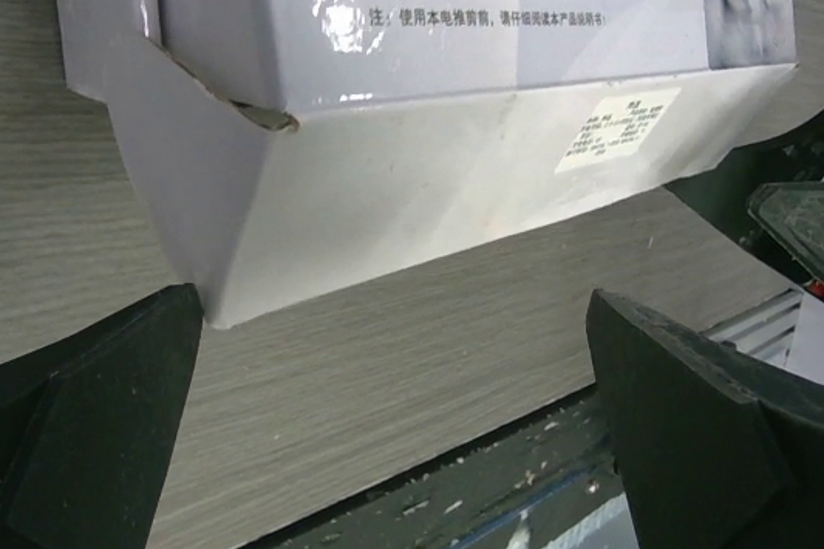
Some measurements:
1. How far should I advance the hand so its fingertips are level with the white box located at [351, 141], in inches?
Around 0.6 in forward.
